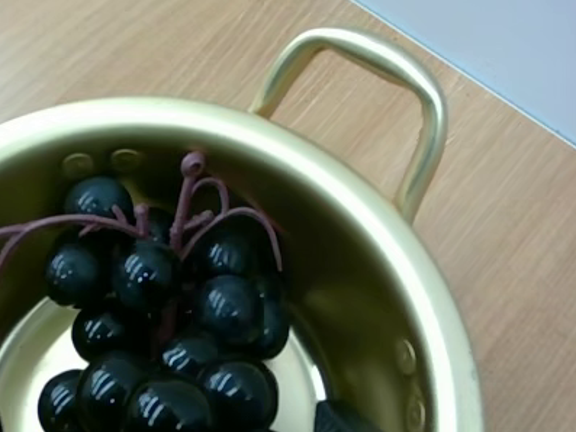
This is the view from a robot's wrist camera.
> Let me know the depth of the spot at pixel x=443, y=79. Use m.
about 0.268 metres
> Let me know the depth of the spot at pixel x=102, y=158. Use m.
about 0.156 metres
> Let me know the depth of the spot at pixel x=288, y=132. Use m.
about 0.157 metres
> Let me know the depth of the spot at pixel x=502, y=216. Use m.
about 0.239 metres
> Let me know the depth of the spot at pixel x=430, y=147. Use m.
about 0.153 metres
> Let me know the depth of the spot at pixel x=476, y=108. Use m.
about 0.262 metres
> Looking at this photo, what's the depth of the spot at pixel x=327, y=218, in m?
about 0.151 metres
